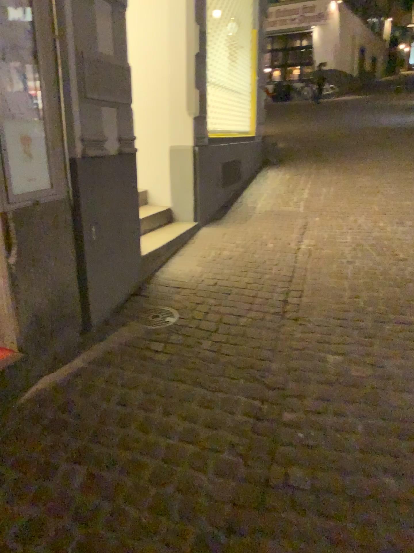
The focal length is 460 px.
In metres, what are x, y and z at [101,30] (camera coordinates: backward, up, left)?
(-2.45, 1.29, 0.56)

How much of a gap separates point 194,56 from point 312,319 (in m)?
2.72

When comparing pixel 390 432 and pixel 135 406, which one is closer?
pixel 390 432

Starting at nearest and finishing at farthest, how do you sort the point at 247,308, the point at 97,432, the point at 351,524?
the point at 351,524 < the point at 97,432 < the point at 247,308

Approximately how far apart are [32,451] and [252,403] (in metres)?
0.96

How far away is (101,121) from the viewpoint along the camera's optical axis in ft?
8.36

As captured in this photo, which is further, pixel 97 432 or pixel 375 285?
pixel 375 285

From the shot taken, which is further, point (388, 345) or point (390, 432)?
point (388, 345)

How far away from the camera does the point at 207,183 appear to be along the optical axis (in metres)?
4.67

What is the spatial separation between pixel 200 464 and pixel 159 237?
2.46 m

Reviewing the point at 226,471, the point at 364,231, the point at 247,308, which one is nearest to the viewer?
the point at 226,471

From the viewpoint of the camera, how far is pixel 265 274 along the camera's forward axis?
3.50 metres

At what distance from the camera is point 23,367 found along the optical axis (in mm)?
2152

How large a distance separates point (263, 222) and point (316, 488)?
3.29m

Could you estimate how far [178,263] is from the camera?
146 inches

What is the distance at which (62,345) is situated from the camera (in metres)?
2.39

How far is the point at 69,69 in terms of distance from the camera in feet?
7.36

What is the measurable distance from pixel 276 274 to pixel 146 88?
2.39 m

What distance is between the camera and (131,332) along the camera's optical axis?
8.87 ft

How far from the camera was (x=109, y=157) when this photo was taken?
2.71m

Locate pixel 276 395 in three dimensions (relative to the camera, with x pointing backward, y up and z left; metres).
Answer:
(-2.18, -0.60, -0.33)

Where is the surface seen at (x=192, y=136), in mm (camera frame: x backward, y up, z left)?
(-4352, 1278, 135)

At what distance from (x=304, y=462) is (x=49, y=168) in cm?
176
